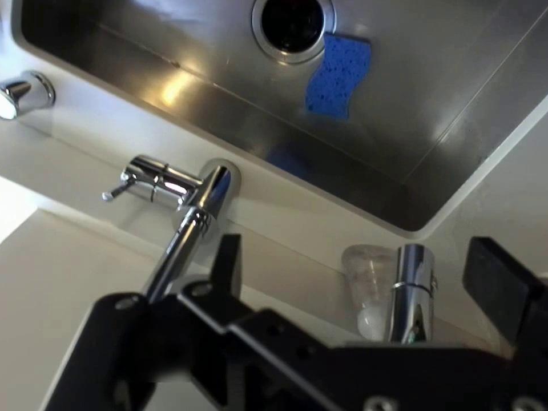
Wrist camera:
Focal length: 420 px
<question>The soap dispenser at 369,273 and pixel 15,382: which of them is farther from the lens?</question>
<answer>the soap dispenser at 369,273</answer>
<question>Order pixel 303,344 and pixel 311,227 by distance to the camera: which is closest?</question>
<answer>pixel 303,344</answer>
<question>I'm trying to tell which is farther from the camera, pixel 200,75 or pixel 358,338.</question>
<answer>pixel 200,75</answer>
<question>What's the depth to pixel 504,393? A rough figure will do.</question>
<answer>7 cm</answer>
